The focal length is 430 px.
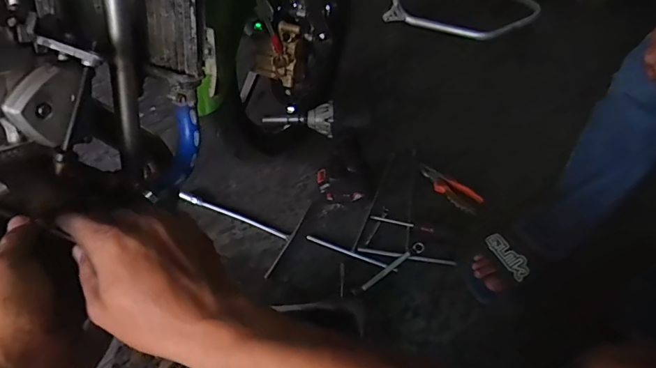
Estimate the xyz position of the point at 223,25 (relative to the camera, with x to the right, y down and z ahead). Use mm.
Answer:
(-159, -242, 664)

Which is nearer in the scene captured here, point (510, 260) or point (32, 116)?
point (32, 116)

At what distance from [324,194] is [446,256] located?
0.274 metres

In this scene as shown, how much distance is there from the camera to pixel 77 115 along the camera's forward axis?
0.416 metres

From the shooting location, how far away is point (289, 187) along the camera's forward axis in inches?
37.70

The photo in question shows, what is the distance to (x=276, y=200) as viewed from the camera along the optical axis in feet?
3.082

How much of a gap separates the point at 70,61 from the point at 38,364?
0.265 m

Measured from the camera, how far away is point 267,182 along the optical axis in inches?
38.37

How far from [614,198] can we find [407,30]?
0.764 meters

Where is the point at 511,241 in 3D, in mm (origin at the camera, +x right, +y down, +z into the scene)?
(341, 107, 810)

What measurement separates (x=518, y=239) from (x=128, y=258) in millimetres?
747

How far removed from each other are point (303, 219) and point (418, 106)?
18.18 inches

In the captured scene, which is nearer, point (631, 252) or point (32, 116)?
point (32, 116)

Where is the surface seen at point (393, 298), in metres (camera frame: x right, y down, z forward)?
(0.120, 0.210, 0.797)

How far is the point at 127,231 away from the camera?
282 mm

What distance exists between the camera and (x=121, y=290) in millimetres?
266

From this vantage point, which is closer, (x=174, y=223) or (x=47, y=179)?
(x=47, y=179)

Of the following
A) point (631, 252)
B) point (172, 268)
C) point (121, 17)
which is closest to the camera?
point (172, 268)

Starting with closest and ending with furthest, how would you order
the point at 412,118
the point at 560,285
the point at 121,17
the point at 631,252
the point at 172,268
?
the point at 172,268 → the point at 121,17 → the point at 631,252 → the point at 560,285 → the point at 412,118

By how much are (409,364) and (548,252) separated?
0.349 metres

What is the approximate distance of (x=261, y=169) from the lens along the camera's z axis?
39.52 inches

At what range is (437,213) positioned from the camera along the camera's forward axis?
0.888 meters

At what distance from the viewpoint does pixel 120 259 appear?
27.2cm
